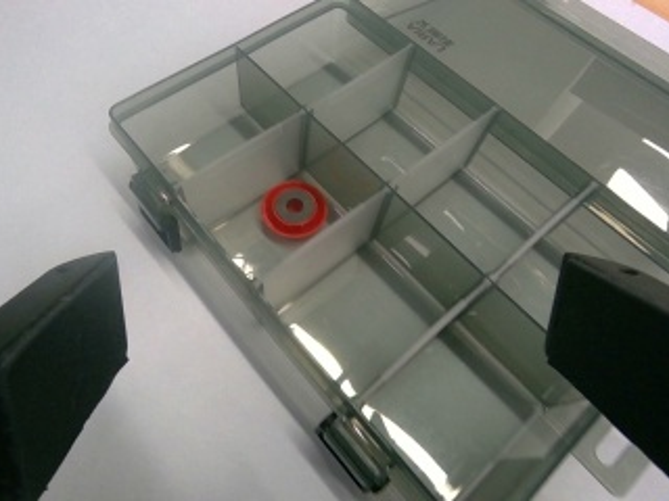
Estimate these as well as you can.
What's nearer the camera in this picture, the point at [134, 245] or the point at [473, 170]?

The point at [134, 245], it seems.

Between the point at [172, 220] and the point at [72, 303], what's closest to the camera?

That would be the point at [72, 303].

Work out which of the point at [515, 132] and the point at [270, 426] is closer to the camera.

It's the point at [270, 426].

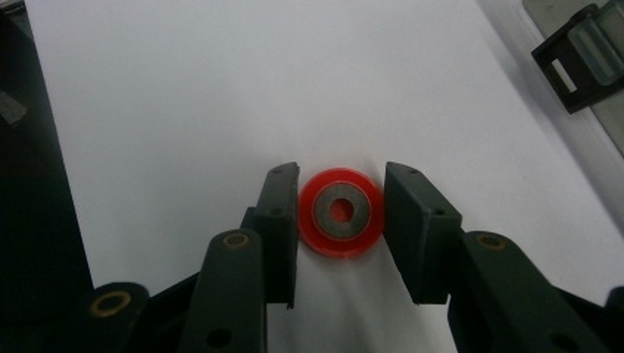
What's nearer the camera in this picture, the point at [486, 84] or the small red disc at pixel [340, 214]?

The small red disc at pixel [340, 214], it seems.

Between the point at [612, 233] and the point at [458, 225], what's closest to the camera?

That would be the point at [458, 225].

